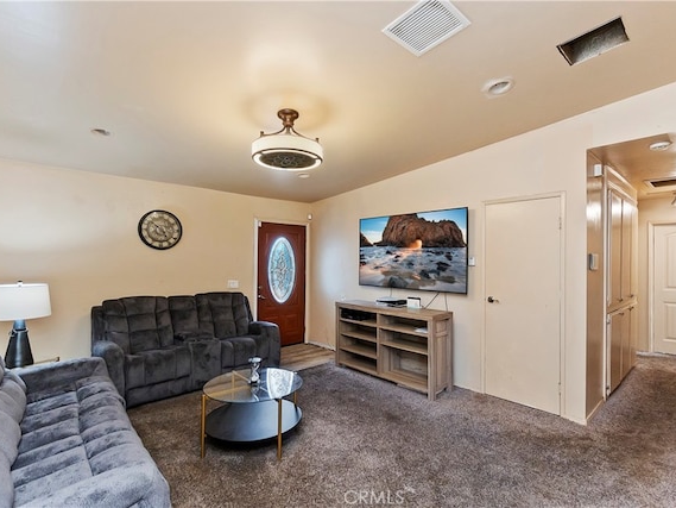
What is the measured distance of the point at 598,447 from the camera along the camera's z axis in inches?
95.1

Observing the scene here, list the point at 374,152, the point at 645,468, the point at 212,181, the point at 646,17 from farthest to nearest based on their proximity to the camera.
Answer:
the point at 212,181 > the point at 374,152 > the point at 645,468 > the point at 646,17

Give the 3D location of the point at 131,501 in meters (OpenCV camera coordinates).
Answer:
(-0.79, 0.95, 1.34)

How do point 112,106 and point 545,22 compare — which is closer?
point 545,22

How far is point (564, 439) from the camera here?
253cm

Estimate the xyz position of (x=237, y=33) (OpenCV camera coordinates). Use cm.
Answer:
(-50, -109, 171)

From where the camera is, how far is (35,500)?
50.3 inches

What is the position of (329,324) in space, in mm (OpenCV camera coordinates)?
(-123, 1099, 5372)

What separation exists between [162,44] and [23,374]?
2.44 metres

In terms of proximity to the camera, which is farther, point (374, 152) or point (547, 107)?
point (374, 152)

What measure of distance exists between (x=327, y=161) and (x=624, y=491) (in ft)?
11.3

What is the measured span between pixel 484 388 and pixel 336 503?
2.16m

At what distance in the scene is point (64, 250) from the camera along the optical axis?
3.72 m

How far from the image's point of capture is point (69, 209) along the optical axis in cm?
374

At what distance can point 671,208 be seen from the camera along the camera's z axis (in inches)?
189

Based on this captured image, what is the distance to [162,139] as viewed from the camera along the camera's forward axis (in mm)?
3036

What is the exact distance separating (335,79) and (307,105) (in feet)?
1.24

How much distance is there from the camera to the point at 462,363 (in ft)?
11.9

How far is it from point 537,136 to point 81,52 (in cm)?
337

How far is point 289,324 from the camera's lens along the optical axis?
556cm

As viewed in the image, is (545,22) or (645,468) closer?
(545,22)

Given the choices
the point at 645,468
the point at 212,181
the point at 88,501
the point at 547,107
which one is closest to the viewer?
the point at 88,501

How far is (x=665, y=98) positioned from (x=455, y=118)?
1399mm
